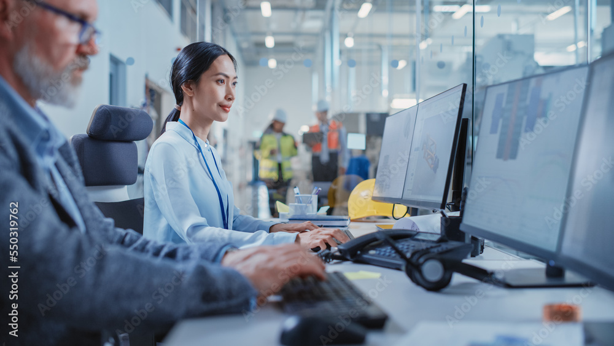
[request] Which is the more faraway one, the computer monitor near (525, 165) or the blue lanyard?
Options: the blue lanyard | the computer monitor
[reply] the blue lanyard
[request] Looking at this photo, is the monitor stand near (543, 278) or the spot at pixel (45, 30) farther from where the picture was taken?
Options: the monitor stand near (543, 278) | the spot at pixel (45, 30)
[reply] the monitor stand near (543, 278)
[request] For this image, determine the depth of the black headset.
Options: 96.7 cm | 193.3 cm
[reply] 96.7 cm
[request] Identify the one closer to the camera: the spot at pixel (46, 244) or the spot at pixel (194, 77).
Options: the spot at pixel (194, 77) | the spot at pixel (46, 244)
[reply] the spot at pixel (46, 244)
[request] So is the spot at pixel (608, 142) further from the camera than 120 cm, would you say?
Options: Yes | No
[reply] No
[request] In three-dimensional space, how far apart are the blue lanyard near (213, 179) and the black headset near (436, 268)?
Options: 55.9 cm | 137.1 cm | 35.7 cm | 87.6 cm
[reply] 87.6 cm
